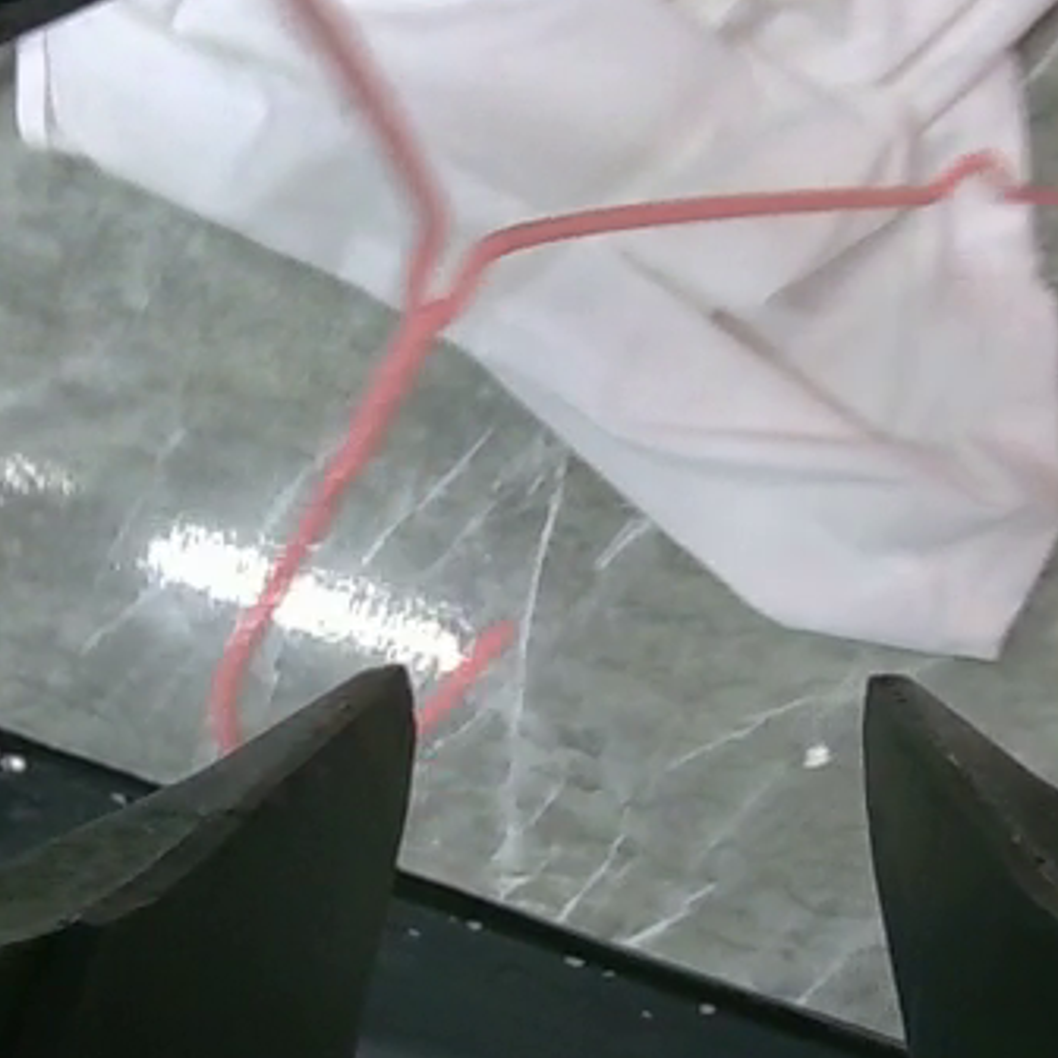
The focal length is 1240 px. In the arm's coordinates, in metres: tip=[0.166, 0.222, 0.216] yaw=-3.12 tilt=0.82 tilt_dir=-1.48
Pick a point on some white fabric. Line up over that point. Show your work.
White fabric: at (823, 398)
Going straight down, the gripper lands at: (712, 572)
Error right in the image: about 0.030 m
Error up in the image: about 0.048 m
Image right, in the arm's axes = (cos(yaw), sin(yaw)) = (cos(-3.12), sin(-3.12)) = (-1.000, -0.022)
Image up, in the arm's axes = (-sin(yaw), cos(yaw)) = (0.022, -1.000)
Move = error right * image right + error up * image up = 0.030 * (-1.000, -0.022) + 0.048 * (0.022, -1.000) = (-0.029, -0.049) m
Goal = tip + move = (0.166, 0.222) + (-0.029, -0.049) = (0.137, 0.173) m
Distance to move = sqrt((-0.029)^2 + (-0.049)^2) = 0.057 m
Lined up before moving (within 0.02 m)? 0.057 >= 0.02, so no
